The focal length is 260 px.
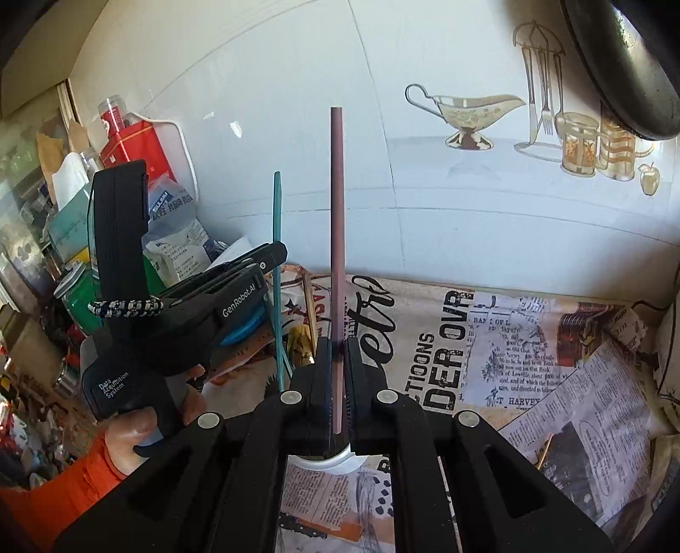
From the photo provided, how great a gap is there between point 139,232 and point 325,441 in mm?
105

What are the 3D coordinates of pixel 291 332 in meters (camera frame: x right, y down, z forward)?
(-0.043, 0.054, 0.270)

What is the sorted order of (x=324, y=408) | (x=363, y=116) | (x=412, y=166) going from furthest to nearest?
(x=412, y=166)
(x=363, y=116)
(x=324, y=408)

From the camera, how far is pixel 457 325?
0.373 meters

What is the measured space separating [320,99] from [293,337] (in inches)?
11.09

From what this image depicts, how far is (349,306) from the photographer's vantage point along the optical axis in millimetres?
462

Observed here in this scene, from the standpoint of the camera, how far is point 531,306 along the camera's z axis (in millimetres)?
297

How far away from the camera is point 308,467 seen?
0.644ft

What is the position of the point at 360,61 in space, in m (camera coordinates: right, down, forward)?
(0.031, -0.244, 0.215)

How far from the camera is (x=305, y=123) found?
0.296 m

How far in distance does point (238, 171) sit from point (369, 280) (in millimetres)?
278

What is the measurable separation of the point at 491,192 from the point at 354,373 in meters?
0.291

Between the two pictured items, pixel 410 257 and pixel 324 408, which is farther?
pixel 410 257

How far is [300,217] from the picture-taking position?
410 mm

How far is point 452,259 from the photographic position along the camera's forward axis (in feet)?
1.154

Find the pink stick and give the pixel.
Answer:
(337,213)

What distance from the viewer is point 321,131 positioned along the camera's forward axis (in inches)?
11.68

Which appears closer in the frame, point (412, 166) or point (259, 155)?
point (412, 166)
